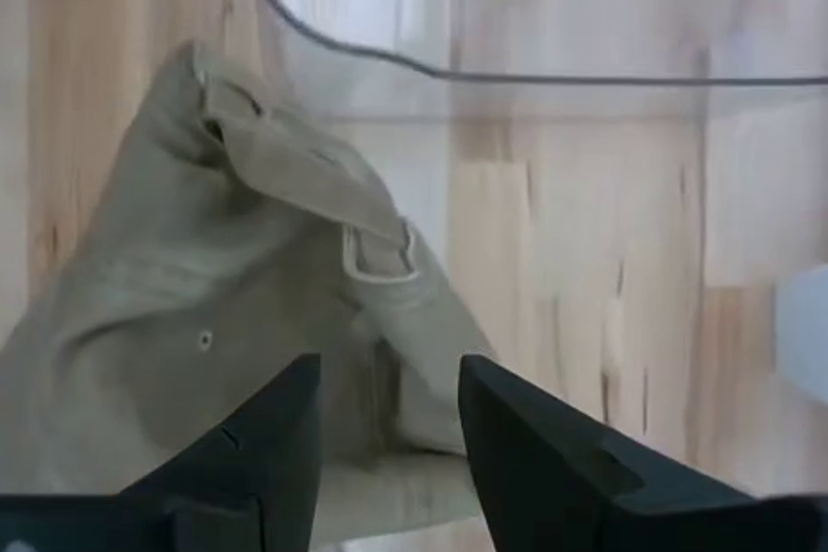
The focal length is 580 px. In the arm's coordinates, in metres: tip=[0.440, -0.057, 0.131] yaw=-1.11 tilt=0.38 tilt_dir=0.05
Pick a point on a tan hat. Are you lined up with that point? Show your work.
Tan hat: at (210, 308)
Going straight down, the gripper lands at: (310, 317)
Error right in the picture ≈ -0.040 m
Error up in the picture ≈ 0.004 m
Picture right, in the arm's axes = (cos(yaw), sin(yaw)) = (cos(-1.11), sin(-1.11)) = (0.445, -0.896)
Picture up, in the arm's axes = (-sin(yaw), cos(yaw)) = (0.896, 0.445)
Move = error right · picture right + error up · picture up = -0.040 · (0.445, -0.896) + 0.004 · (0.896, 0.445) = (-0.014, 0.038) m
Goal = tip + move = (0.440, -0.057) + (-0.014, 0.038) = (0.426, -0.019) m
Distance to move = √((-0.014)² + 0.038²) = 0.040 m
Lined up (within 0.02 m)? 0.040 ≥ 0.02, so no
